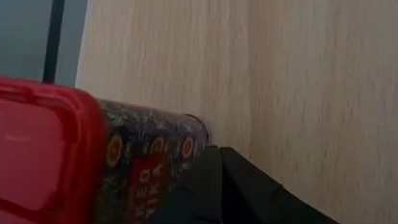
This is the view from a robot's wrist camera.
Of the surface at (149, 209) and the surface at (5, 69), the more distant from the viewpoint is the surface at (5, 69).
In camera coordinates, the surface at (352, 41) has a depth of 110 mm.
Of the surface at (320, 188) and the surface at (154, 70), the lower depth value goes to the surface at (320, 188).
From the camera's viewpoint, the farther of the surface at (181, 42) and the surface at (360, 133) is the surface at (181, 42).
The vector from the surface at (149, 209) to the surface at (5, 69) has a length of 1667 mm.
